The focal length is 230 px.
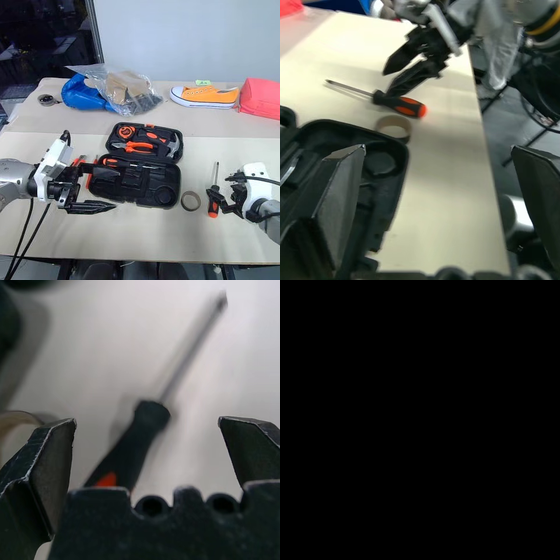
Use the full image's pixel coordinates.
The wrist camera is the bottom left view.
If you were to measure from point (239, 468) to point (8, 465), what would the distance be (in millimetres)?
80

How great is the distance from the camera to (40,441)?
0.228ft

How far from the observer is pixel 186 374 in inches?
5.28

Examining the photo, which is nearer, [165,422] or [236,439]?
[236,439]

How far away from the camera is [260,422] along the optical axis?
0.079 m

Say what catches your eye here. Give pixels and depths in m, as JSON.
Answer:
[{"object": "loose screwdriver", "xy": [137, 442], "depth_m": 0.118}]

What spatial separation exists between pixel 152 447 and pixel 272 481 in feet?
0.244

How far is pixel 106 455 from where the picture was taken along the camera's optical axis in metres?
0.116

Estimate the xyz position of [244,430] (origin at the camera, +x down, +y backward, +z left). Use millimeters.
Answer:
(4, -85, -38)

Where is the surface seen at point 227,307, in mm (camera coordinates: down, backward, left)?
(-70, -143, -54)

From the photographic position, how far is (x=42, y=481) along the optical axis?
0.064 metres

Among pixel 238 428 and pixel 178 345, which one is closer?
pixel 238 428

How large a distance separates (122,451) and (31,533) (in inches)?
2.33

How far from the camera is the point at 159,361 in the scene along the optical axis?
13.7cm

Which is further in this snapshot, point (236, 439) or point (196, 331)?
point (196, 331)

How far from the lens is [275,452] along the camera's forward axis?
68 mm

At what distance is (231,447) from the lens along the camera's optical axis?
0.097 metres
